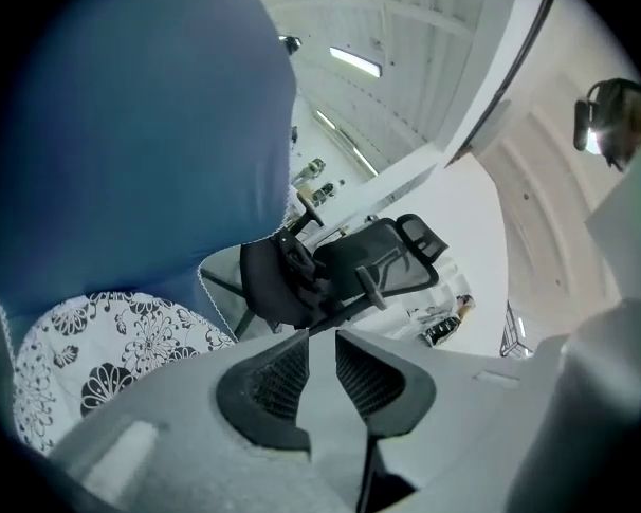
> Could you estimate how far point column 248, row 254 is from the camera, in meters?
0.501m
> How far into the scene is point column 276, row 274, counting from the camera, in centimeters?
54.7cm
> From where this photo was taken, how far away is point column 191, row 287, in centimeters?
26.9cm
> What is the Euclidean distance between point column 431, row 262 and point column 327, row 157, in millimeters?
4896mm
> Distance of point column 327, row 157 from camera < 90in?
Nope
